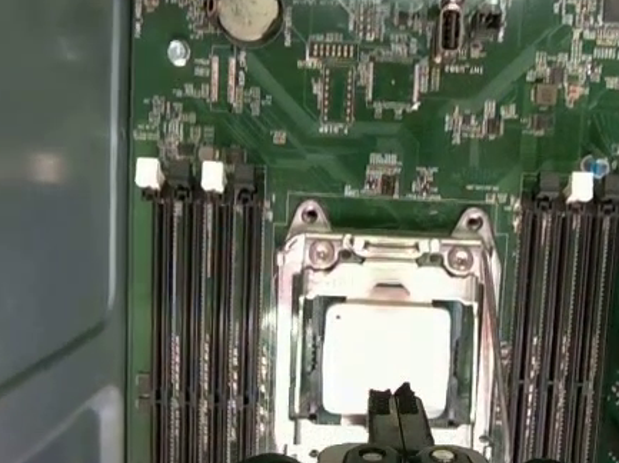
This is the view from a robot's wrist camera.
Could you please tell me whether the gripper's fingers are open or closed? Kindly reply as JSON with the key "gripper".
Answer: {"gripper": "closed"}
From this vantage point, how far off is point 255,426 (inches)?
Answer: 8.0 inches.
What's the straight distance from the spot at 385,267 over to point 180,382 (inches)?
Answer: 3.2 inches.
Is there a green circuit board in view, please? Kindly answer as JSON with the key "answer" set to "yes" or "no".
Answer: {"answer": "yes"}
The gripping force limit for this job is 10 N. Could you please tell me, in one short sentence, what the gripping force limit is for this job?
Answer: The gripping force limit is 10 N.
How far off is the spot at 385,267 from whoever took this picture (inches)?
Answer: 7.4 inches.
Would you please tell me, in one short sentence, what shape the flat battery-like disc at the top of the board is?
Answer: It is round.
